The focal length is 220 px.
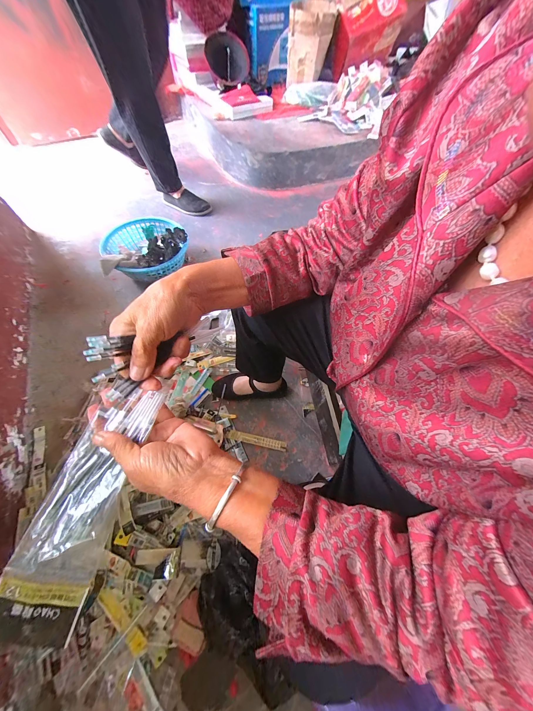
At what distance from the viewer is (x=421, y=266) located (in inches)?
5.25

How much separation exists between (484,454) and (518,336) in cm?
6.8

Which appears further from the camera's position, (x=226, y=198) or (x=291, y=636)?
(x=226, y=198)

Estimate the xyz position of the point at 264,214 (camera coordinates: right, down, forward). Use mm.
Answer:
(-12, -747, 1189)

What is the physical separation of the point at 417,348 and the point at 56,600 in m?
0.35

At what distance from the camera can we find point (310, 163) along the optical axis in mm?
1260

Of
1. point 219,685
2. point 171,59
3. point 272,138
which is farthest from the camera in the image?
point 171,59

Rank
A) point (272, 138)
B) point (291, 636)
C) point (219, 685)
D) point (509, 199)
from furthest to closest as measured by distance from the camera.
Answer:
1. point (272, 138)
2. point (219, 685)
3. point (291, 636)
4. point (509, 199)

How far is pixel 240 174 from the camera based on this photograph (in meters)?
1.29

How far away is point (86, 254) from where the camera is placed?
1.03 meters

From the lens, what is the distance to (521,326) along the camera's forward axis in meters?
0.10

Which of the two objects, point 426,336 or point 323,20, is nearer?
point 426,336

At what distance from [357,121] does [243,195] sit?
849 millimetres

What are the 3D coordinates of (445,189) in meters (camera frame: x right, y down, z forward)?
(0.098, -0.091, 0.123)

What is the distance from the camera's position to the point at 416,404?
181 millimetres

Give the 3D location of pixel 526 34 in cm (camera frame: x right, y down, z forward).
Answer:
(12.7, -15.7, 11.0)

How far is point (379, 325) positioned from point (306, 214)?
1279mm

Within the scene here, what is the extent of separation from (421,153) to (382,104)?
2035 millimetres

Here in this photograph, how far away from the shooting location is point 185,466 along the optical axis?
199 mm

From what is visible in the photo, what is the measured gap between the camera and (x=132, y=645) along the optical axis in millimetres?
454

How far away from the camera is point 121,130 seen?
111.3 centimetres

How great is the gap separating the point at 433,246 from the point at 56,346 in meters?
1.08
